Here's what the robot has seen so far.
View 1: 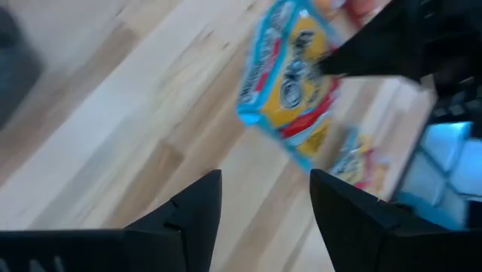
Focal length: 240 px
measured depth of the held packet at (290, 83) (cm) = 20.4
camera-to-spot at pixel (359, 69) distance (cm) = 20.2
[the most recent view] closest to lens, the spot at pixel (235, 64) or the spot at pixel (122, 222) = spot at pixel (122, 222)
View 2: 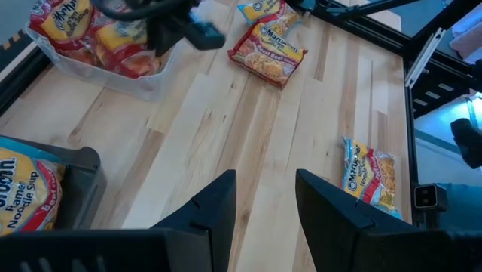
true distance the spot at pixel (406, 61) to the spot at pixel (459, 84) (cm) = 19.0
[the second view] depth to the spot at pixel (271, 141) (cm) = 46.6
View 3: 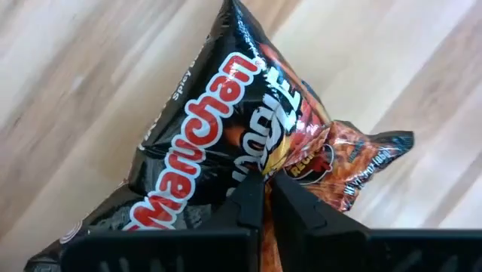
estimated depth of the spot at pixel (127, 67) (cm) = 10.8
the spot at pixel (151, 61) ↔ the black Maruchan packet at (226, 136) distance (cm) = 5.2
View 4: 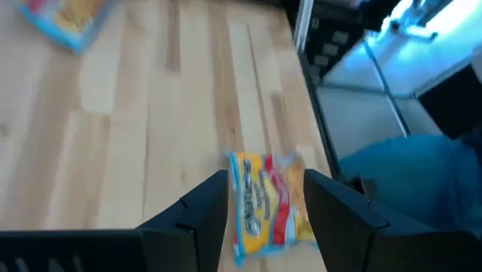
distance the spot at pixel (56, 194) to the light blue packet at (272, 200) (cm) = 23.7
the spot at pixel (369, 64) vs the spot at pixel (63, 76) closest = spot at pixel (63, 76)
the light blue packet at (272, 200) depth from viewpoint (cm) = 29.8
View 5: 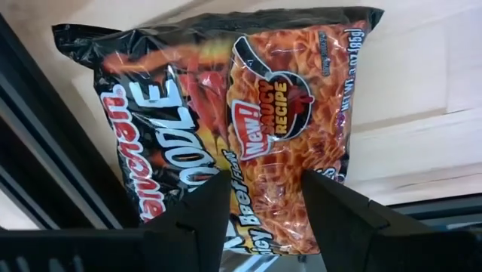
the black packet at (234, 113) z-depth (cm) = 9.1
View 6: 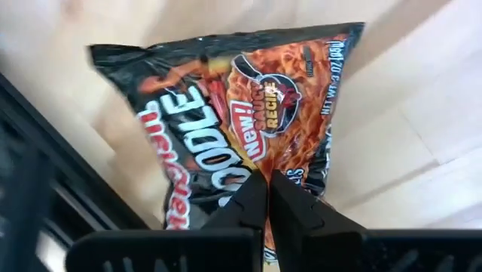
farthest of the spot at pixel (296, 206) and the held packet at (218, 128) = held packet at (218, 128)
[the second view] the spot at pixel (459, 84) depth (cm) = 72.0
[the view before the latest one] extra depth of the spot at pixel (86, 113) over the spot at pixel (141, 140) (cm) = 4.8
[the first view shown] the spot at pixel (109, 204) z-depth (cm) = 28.3
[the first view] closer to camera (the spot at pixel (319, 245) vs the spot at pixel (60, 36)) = spot at pixel (60, 36)
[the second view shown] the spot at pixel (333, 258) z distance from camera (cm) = 7.2
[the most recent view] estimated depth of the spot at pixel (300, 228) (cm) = 6.3
